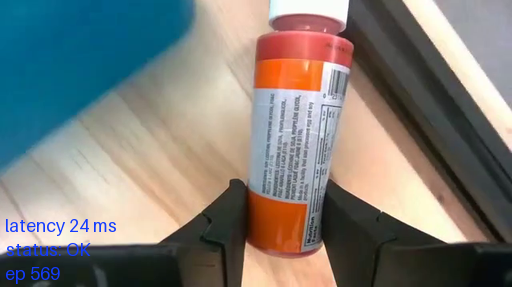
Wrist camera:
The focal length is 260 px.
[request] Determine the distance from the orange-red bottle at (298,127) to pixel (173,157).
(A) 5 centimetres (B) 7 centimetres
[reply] B
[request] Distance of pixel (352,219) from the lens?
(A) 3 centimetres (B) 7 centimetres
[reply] B
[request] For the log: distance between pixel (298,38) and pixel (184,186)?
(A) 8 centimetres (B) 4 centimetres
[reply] A
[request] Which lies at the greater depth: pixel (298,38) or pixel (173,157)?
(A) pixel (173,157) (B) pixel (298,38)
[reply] A
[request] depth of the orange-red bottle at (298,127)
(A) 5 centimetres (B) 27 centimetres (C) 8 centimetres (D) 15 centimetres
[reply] C
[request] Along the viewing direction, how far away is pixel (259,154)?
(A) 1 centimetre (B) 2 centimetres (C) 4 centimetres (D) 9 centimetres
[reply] D
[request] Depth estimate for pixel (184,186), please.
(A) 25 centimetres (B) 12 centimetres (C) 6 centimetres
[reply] B
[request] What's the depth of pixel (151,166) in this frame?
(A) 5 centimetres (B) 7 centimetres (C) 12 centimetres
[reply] C
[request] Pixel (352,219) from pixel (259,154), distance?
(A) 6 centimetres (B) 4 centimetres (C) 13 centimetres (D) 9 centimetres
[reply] B
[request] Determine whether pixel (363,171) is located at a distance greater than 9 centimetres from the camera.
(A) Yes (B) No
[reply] A
